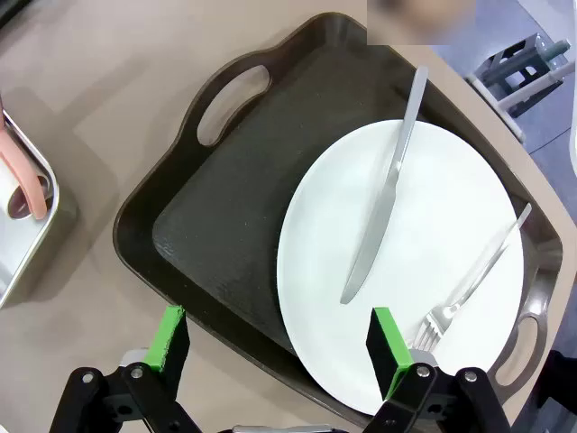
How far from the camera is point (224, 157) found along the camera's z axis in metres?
0.252

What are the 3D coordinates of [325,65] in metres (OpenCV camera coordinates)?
(0.033, -0.145, 0.281)

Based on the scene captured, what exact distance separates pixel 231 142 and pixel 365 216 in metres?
0.125

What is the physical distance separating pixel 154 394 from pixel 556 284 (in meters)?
0.454

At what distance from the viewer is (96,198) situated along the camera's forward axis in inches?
8.90

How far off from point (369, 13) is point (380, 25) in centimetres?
1.9

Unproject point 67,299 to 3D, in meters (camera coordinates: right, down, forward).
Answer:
(-0.175, 0.061, 0.210)

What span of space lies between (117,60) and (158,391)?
11.01 inches

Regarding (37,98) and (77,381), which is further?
(37,98)

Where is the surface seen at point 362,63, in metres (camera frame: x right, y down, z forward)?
(0.072, -0.154, 0.290)

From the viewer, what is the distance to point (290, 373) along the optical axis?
0.746ft

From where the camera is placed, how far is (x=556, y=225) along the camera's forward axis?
0.328m

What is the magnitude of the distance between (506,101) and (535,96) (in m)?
0.209

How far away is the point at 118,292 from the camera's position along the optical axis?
8.70 inches

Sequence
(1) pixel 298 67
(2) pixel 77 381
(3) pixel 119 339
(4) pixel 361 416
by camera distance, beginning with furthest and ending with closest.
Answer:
1. (1) pixel 298 67
2. (4) pixel 361 416
3. (3) pixel 119 339
4. (2) pixel 77 381

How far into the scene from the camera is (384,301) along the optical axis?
0.848 ft

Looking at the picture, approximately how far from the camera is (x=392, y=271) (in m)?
0.264

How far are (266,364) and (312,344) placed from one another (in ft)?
0.127

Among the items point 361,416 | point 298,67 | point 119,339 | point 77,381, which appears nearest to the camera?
point 77,381

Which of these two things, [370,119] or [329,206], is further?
[370,119]

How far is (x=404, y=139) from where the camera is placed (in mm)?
270

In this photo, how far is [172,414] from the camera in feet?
0.225

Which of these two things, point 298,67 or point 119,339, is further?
point 298,67
